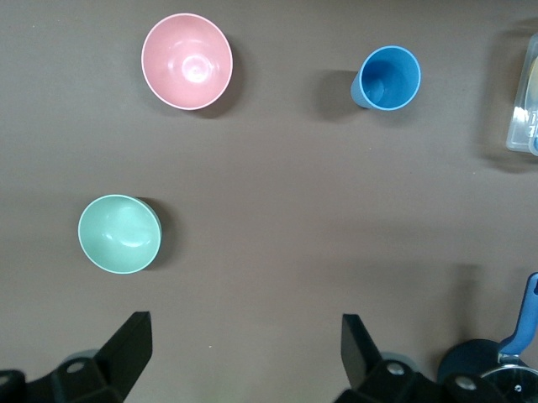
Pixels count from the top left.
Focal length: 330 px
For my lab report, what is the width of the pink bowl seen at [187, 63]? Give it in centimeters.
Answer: roughly 13.4 cm
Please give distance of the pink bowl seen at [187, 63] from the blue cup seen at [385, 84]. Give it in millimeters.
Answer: roughly 322 mm
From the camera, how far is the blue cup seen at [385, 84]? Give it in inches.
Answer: roughly 20.8 in
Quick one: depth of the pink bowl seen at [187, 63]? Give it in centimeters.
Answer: roughly 52.0 cm
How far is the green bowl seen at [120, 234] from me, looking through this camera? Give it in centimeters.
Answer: roughly 58.2 cm
